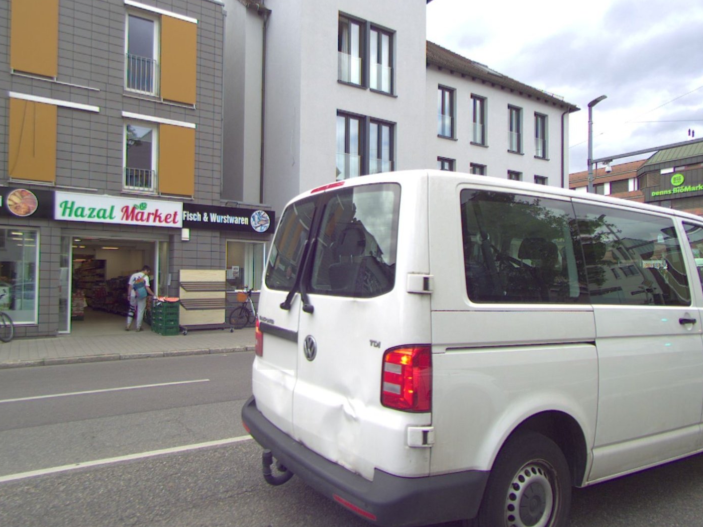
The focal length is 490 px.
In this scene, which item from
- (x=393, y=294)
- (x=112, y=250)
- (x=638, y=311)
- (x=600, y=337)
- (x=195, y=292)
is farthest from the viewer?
(x=112, y=250)

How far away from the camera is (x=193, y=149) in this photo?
13.3 meters

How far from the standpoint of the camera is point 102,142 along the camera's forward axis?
39.3 ft

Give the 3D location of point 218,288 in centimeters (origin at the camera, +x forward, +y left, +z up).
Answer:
(1353, 371, -67)

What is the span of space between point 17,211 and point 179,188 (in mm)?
3792

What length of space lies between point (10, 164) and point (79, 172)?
1430 mm

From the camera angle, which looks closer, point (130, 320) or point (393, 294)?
point (393, 294)

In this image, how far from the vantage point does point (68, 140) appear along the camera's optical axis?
11549 mm

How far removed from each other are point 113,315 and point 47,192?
183 inches

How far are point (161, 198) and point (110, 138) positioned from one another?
185 centimetres

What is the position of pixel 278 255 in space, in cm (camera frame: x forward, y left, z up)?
(348, 52, 5)

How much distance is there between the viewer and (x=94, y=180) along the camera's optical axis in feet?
39.0

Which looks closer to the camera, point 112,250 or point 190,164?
point 190,164

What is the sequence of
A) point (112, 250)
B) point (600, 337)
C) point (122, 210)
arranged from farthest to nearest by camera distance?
point (112, 250), point (122, 210), point (600, 337)

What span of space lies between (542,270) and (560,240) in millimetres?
1626

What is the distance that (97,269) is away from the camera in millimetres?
21362

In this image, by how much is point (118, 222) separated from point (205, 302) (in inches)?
115

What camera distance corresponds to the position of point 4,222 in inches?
430

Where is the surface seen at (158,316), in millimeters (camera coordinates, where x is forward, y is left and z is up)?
(12242, 4929, -1286)

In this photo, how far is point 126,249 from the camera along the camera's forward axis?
68.1ft

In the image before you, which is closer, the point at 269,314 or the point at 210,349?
the point at 269,314

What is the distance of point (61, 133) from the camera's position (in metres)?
11.5

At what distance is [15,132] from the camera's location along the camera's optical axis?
10.9 meters
